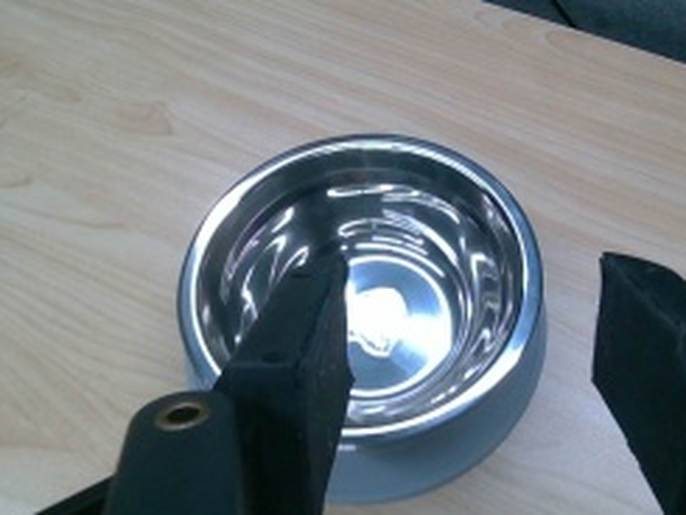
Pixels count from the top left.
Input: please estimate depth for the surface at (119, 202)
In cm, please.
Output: 33.8 centimeters
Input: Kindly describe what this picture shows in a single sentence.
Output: The picture shows a view from above of a shiny metal bowl with a grey exterior resting on a light wood-grain surface, with the black fingers of a gripper in the foreground.
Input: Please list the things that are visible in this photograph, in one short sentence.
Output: A shiny metal bowl, a wood-grain surface and two dark gripper fingers are visible.
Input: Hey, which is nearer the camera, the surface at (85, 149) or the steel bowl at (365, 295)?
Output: the steel bowl at (365, 295)
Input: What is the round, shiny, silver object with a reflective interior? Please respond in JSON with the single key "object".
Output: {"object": "metal bowl"}
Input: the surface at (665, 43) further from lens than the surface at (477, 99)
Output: yes
